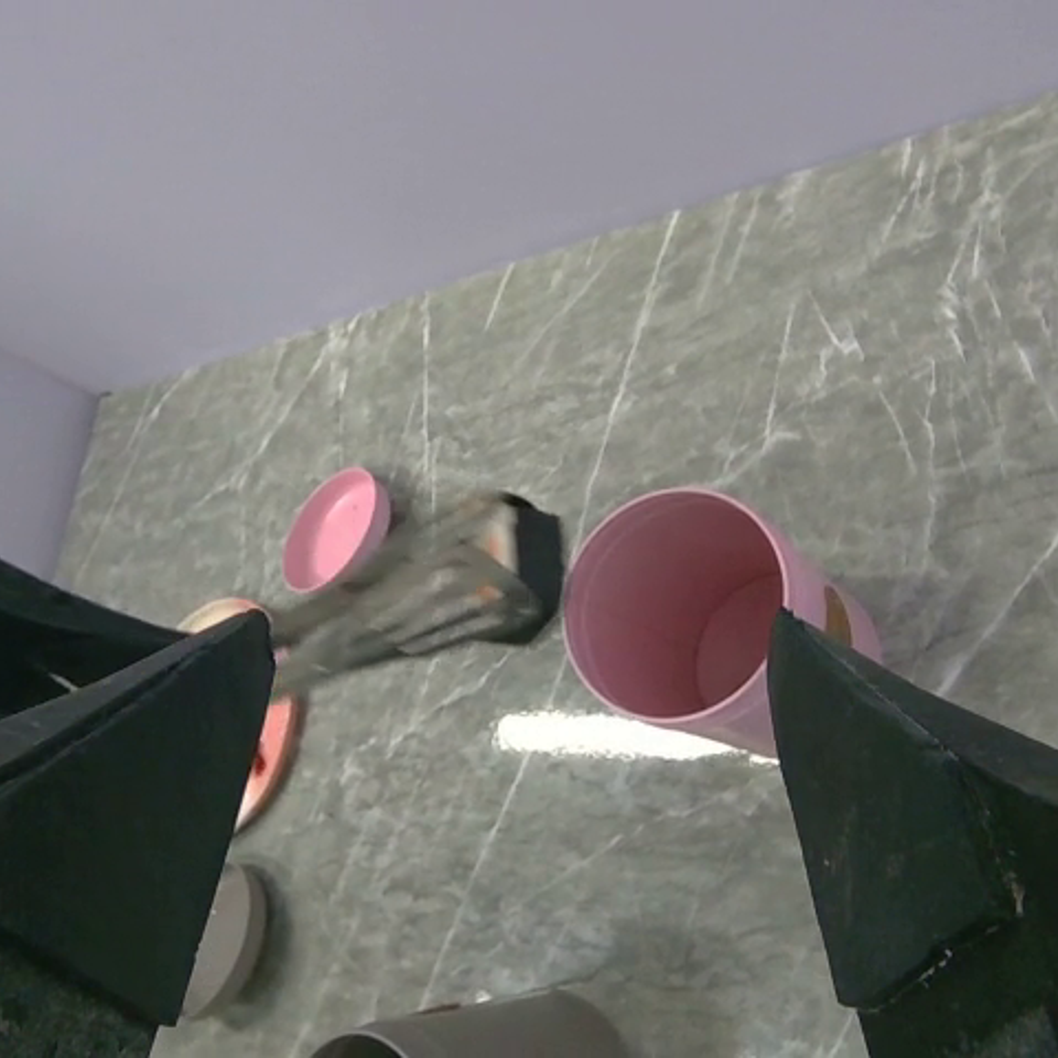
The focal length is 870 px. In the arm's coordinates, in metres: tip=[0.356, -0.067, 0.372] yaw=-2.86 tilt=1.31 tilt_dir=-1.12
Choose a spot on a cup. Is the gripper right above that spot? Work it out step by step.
Cup: pixel (677, 585)
Going straight down, the gripper lands at: (942, 792)
Error right in the image ~ -0.105 m
Error up in the image ~ 0.108 m
Image right, in the arm's axes = (cos(yaw), sin(yaw)) = (cos(-2.86), sin(-2.86)) = (-0.961, -0.278)
Image up, in the arm's axes = (-sin(yaw), cos(yaw)) = (0.278, -0.961)
Move = error right * image right + error up * image up = -0.105 * (-0.961, -0.278) + 0.108 * (0.278, -0.961) = (0.131, -0.075) m
Target = tip + move = (0.356, -0.067) + (0.131, -0.075) = (0.487, -0.142) m
Length of the move = sqrt(0.131**2 + (-0.075)**2) = 0.151 m
Lined up (within 0.02 m)? 0.151 >= 0.02, so no
